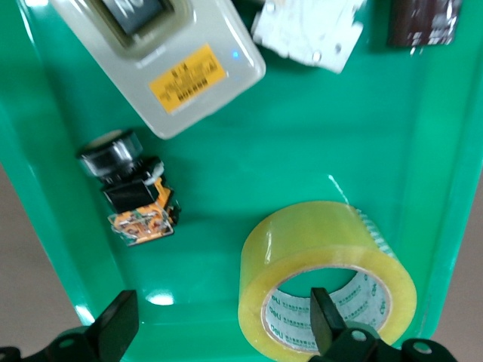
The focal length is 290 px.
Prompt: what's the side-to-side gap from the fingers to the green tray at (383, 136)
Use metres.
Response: Around 0.096 metres to the right.

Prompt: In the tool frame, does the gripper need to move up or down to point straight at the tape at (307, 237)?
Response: Shift up.

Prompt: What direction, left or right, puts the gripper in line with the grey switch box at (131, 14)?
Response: That's left.

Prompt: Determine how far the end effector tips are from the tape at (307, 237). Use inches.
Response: I estimate 2.3 inches.

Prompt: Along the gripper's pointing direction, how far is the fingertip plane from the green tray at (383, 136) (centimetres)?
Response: It's 2.4 centimetres.

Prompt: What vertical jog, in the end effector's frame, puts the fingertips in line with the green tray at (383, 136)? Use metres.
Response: You'd move 0.090 metres up.

